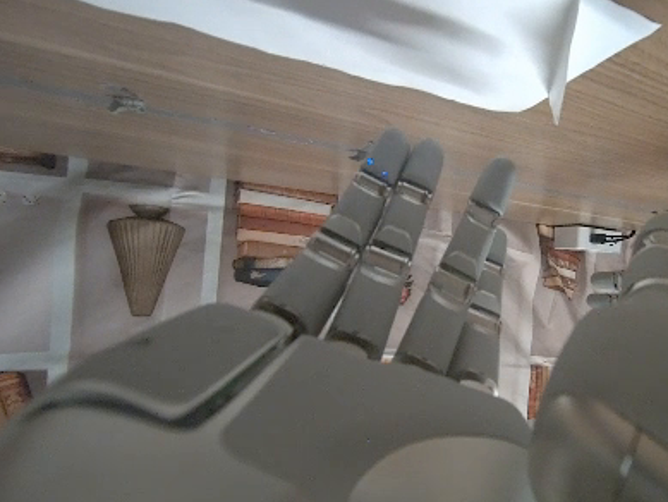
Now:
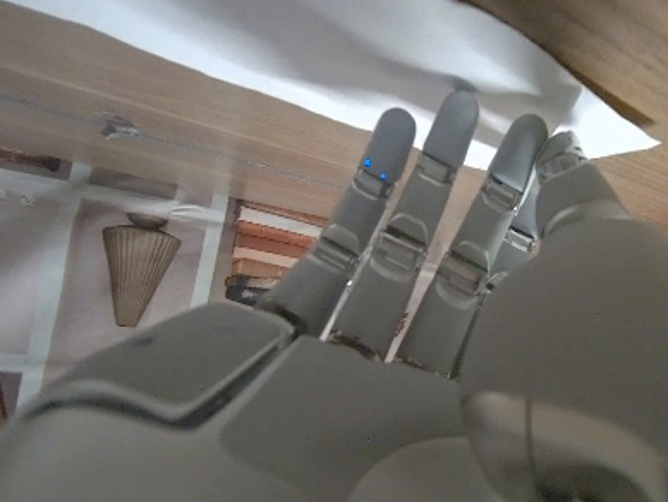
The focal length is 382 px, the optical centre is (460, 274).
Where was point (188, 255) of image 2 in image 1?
[193, 241]
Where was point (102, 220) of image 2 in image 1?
[104, 214]
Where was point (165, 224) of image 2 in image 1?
[167, 212]
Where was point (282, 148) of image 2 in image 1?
[286, 106]
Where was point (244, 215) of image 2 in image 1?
[244, 197]
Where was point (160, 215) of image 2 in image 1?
[161, 204]
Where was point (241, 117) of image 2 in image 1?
[248, 71]
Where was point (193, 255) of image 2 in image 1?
[198, 241]
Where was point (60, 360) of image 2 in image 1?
[82, 354]
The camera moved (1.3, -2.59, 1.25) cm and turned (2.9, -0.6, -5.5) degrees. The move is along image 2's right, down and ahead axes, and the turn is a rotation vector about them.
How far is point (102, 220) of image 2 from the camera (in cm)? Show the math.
Same point in image 1: (104, 214)
Lens distortion: small
With the camera's turn undone = (104, 214) rotated by (-2.9, 0.6, 5.5) degrees = (121, 201)
Shift in x = 121 − 102 = 19 px
Pixels from centre = 121 − 460 = -339 px
Depth = (focal length × move right − pixels from centre × move ahead) ÷ shift = (382 × 1.3 − (-339) × 1.25) ÷ 19 = (496.6 − (-423.75)) ÷ 19 = 920.35 ÷ 19 = 48.4 cm
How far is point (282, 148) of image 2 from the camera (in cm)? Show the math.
Same point in image 1: (286, 106)
Lens distortion: small, but non-square pixels can throw off triangulation
Depth ≈ 25.2 cm
